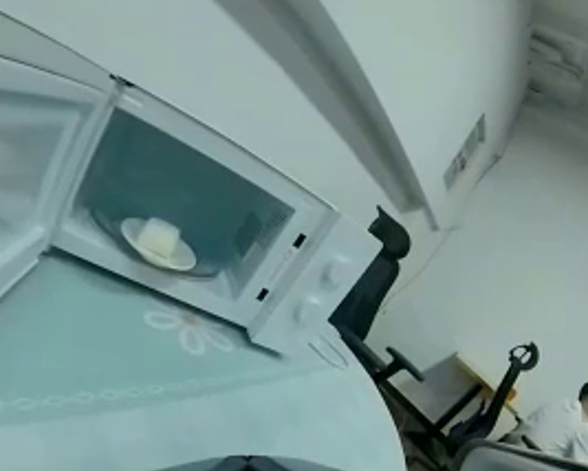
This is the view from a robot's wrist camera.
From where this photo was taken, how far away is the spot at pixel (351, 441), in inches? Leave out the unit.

17.8

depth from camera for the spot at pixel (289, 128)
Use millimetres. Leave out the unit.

1186

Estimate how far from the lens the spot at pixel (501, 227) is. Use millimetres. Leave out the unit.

2591

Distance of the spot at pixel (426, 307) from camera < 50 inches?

no

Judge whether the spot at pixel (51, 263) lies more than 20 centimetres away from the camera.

yes

